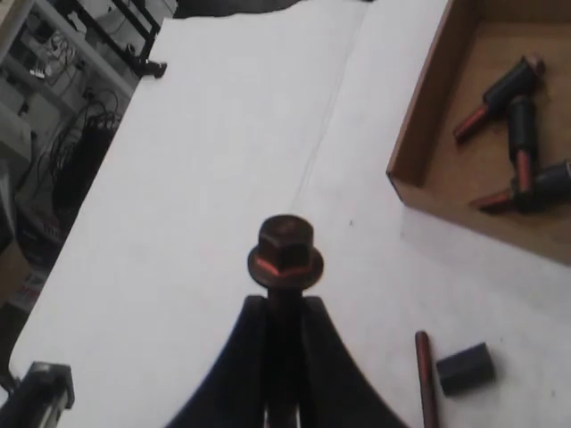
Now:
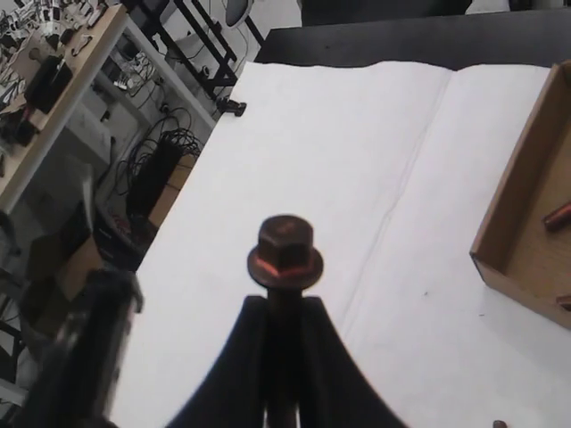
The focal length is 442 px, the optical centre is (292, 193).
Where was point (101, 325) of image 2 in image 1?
moved
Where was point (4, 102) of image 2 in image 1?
out of view
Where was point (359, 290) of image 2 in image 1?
hidden
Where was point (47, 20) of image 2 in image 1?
out of view
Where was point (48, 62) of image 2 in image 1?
out of view
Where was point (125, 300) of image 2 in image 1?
moved
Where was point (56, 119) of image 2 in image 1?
out of view
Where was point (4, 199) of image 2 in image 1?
out of view
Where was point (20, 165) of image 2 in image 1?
out of view
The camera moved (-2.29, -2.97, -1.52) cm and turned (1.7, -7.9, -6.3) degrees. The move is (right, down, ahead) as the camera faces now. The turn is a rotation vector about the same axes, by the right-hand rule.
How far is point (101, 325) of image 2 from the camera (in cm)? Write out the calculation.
In image 1: it moved, so can't triangulate
Estimated depth ≈ 14.4 cm
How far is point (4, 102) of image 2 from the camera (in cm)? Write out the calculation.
In image 1: out of view, so can't triangulate
Estimated depth ≈ 114.6 cm
